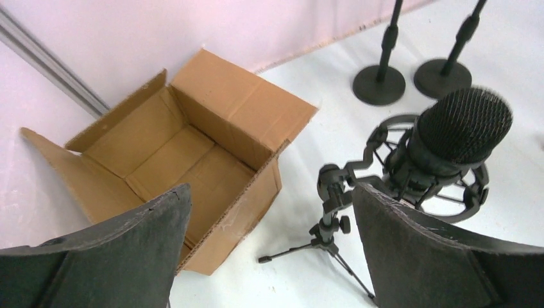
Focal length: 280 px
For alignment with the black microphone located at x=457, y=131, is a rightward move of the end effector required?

Yes.

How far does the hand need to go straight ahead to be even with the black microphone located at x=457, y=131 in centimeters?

3.8 centimetres.

